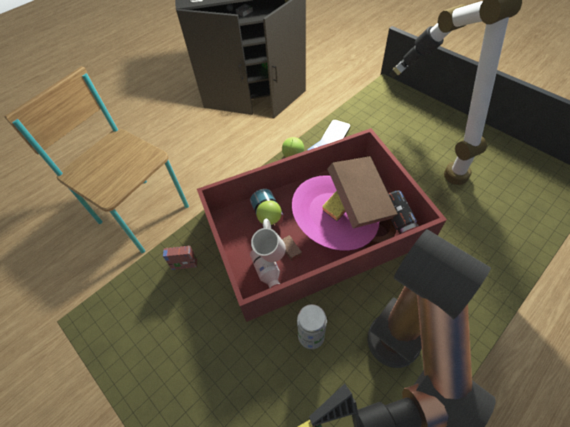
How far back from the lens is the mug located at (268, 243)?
around 41.0 inches

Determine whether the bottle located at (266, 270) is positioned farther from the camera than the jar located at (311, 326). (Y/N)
Y

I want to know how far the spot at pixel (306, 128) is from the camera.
around 105.6 inches

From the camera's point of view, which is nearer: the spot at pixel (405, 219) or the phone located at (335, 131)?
the spot at pixel (405, 219)

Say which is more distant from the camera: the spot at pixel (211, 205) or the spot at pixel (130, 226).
the spot at pixel (130, 226)

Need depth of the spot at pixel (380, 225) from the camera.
around 45.1 inches

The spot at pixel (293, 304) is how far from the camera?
around 40.1 inches

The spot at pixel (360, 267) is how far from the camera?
around 40.3 inches

